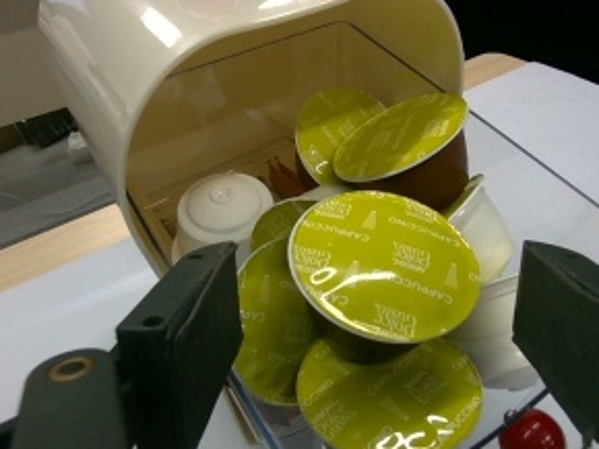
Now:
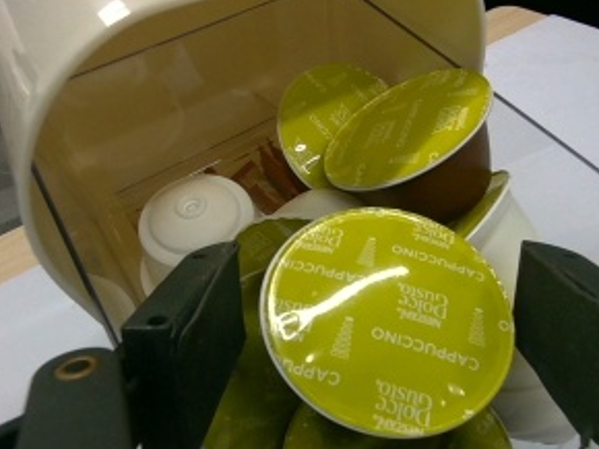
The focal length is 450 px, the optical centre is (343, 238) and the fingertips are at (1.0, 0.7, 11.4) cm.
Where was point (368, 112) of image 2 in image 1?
[370, 125]
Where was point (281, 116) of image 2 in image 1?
[299, 127]
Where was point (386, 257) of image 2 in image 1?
[384, 224]
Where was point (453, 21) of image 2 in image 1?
[439, 55]
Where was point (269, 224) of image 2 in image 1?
[289, 205]
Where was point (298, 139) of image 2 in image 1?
[311, 146]
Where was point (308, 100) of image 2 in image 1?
[321, 114]
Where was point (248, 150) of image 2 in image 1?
[259, 162]
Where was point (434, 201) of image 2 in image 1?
[422, 190]
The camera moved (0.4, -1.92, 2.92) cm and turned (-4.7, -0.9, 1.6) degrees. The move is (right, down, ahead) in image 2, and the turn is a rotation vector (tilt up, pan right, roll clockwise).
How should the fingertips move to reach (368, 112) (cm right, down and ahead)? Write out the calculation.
Match in image 1: (370, 125)
Lens distortion: small
Corrected for the turn = (370, 125) rotated by (4.7, 0.9, -1.6) degrees = (374, 84)
Disparity in y = 84 - 112 = -28 px
Pixels from centre = 84 - 238 = -154 px
Depth = (focal length * move down - pixels from centre * move ahead) / disparity = (450 * (-1.92) - (-154) * 2.92) / (-28) = (-864 - (-449.68)) / (-28) = -414.32 / (-28) = 14.8 cm
Right of the camera = (x - centre x) * depth / focal length = (368 - 343) * 14.8 / 450 = 0.8 cm
Down from the camera = (y - centre y) * depth / focal length = (112 - 238) * 14.8 / 450 = -4.1 cm
From the fingertips = (right, down, depth) - fingertips = (0.8, -4.1, 14.8) - (1.0, 0.7, 11.4) = (-0.2, -4.8, 3.4) cm
Would the fingertips close on that exact spot? no
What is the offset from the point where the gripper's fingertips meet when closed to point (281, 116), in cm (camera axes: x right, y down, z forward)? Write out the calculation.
Match in image 1: (299, 127)
Lens distortion: small
Corrected for the turn = (299, 127) rotated by (4.7, 0.9, -1.6) degrees = (301, 88)
Disparity in y = 88 - 116 = -28 px
Pixels from centre = 88 - 238 = -150 px
Depth = (focal length * move down - pixels from centre * move ahead) / disparity = (450 * (-1.92) - (-150) * 2.92) / (-28) = (-864 - (-438)) / (-28) = -426 / (-28) = 15.2 cm
Right of the camera = (x - centre x) * depth / focal length = (281 - 343) * 15.2 / 450 = -2.1 cm
Down from the camera = (y - centre y) * depth / focal length = (116 - 238) * 15.2 / 450 = -4.1 cm
From the fingertips = (right, down, depth) - fingertips = (-2.1, -4.1, 15.2) - (1.0, 0.7, 11.4) = (-3.1, -4.8, 3.8) cm
Would the fingertips close on that exact spot? no
